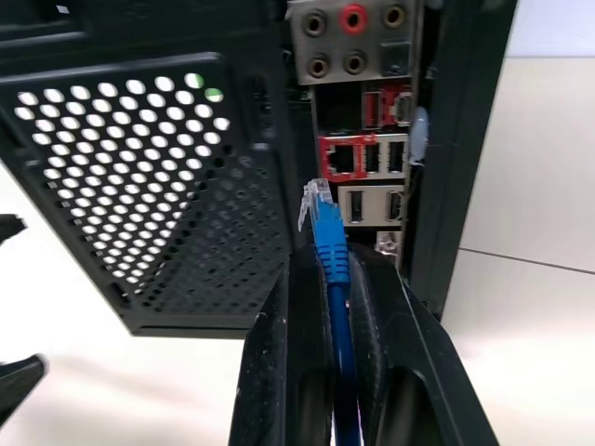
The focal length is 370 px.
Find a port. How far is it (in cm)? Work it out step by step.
Pixel: (373, 149)
Edges: (372, 144), (372, 172)
Apparent size = 172 − 144 = 28 px
True size ≈ 1.1 cm
Depth = focal length × true size / apparent size = 370 × 1.1 / 28 = 14.5 cm
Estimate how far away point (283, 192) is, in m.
0.149
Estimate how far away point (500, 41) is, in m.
0.105
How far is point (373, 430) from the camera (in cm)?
6.3
